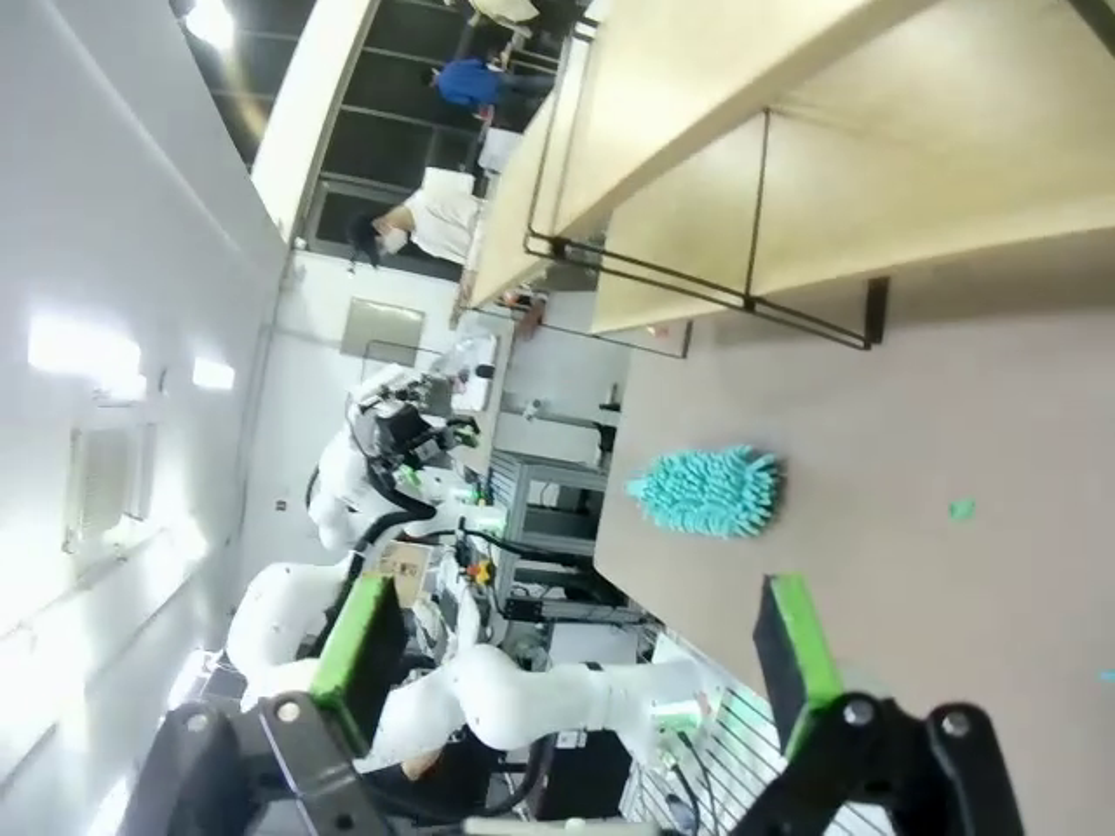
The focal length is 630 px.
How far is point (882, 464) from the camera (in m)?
0.53
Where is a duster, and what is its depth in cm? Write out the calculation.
Pixel: (706, 490)
Edge pixels: (705, 450), (705, 535)
Apparent size = 535 - 450 = 85 px
True size ≈ 10.6 cm
Distance = focal length · true size / apparent size = 630 · 10.6 / 85 = 78.6 cm
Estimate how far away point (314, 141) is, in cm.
380.4
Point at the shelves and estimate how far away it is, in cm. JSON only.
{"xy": [784, 157], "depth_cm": 48.5}
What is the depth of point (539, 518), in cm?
268.1
